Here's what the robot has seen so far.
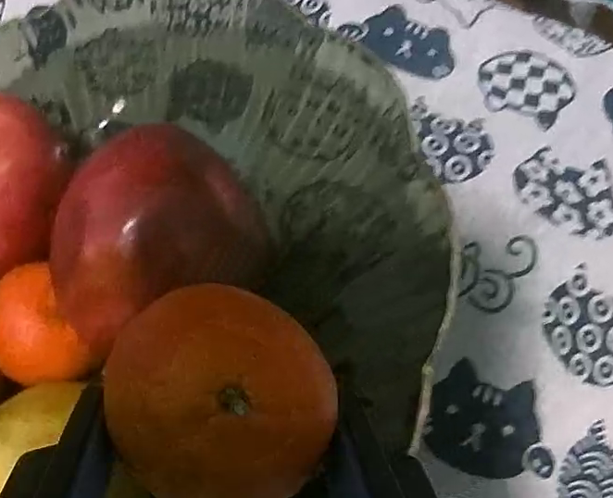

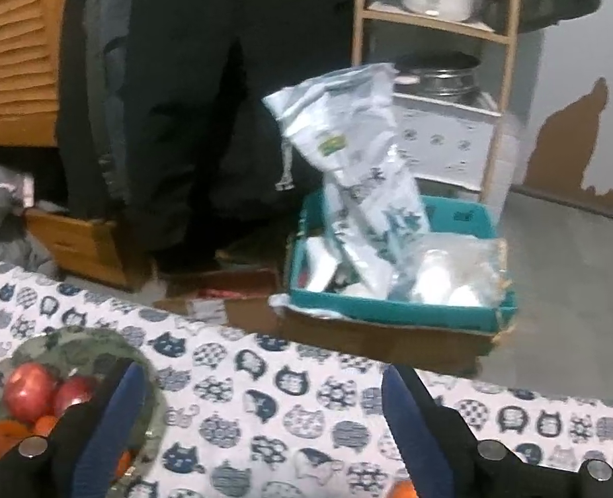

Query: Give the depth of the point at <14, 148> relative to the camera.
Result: 90.7 cm
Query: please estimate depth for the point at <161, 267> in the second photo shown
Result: 100.9 cm
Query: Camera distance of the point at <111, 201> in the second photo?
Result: 71.3 cm
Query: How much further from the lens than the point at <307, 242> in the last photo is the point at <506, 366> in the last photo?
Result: 20.2 cm
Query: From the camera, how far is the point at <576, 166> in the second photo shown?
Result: 143.3 cm
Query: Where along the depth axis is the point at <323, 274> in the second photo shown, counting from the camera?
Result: 64.8 cm
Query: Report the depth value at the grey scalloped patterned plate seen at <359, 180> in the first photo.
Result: 20.2 cm
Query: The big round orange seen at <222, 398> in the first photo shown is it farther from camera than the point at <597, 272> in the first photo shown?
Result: no
